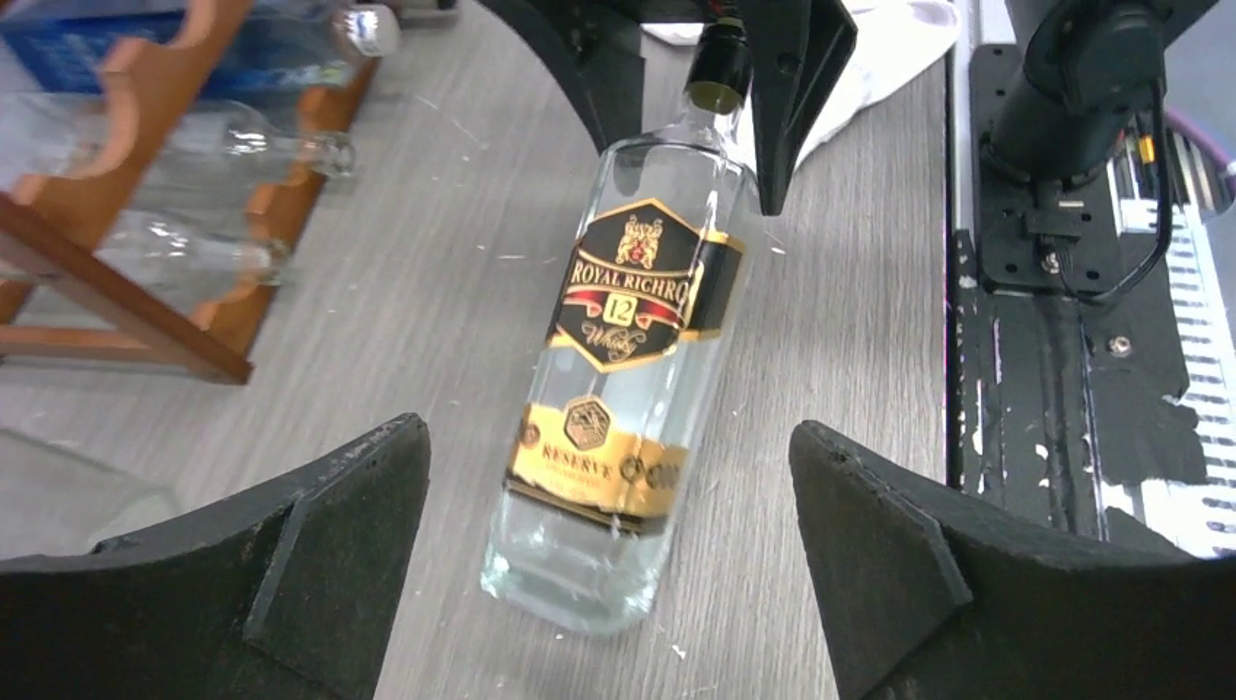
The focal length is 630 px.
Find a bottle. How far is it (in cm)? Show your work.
Position in the image: (633, 356)
Edges: (558, 297), (725, 346)
Size in the image = √((725 − 558)² + (346 − 297)²) = 174 px
Actual size ≈ 7.0 cm
Depth = focal length × actual size ÷ size in the image = 630 × 7.0 ÷ 174 = 25.3 cm
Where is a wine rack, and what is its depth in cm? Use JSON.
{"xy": [57, 210], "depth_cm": 29.4}
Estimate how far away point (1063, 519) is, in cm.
29.4
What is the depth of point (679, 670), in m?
0.288
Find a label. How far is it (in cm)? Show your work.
Position in the image: (589, 467)
Edges: (520, 430), (675, 492)
Size in the image = √((675 − 520)² + (492 − 430)²) = 167 px
Actual size ≈ 6.6 cm
Depth = focal length × actual size ÷ size in the image = 630 × 6.6 ÷ 167 = 24.9 cm
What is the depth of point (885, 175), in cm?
40.3
